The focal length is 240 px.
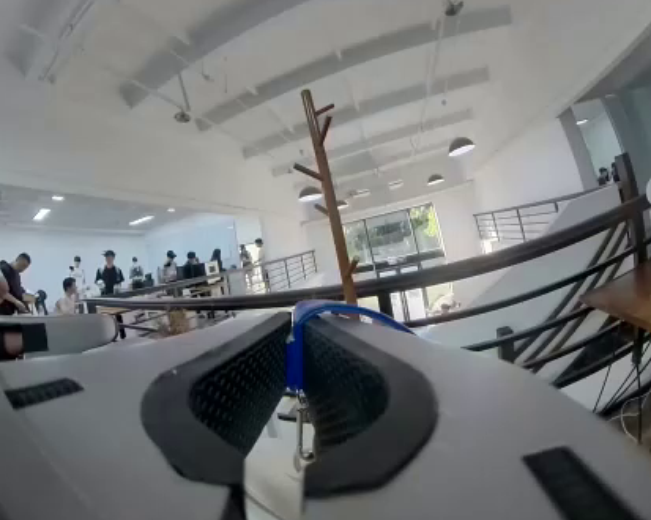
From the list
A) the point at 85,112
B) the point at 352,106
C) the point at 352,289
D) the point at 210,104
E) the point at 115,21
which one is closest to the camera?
the point at 352,289

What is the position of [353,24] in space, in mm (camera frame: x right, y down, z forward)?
(464, -2939, 2105)

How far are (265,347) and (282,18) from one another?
3.012m

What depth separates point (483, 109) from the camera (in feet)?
13.938

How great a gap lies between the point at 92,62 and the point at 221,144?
9.659ft

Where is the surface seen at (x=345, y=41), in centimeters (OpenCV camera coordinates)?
(37.3, -294.8, 241.1)

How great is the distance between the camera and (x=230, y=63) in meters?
2.331

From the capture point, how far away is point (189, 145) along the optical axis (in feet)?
12.100

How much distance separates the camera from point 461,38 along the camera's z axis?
2394 mm

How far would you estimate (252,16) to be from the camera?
1.597 meters

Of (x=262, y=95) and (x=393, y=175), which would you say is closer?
(x=262, y=95)

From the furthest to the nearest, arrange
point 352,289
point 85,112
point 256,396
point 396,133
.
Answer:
1. point 396,133
2. point 85,112
3. point 352,289
4. point 256,396

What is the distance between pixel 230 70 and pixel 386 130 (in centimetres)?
388.7

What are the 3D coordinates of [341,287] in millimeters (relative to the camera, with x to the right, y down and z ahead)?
(77, 136, 1197)

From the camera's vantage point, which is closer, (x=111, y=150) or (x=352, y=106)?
(x=111, y=150)

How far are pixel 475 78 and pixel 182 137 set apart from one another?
5.809m

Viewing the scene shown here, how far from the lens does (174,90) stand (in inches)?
92.07

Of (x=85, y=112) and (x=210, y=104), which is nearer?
(x=85, y=112)

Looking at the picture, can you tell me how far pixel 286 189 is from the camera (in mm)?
6365

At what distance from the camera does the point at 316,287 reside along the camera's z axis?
1244mm

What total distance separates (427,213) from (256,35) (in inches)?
236.61

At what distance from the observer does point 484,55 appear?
279.3 centimetres

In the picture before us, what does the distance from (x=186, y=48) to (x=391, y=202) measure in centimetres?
613.9
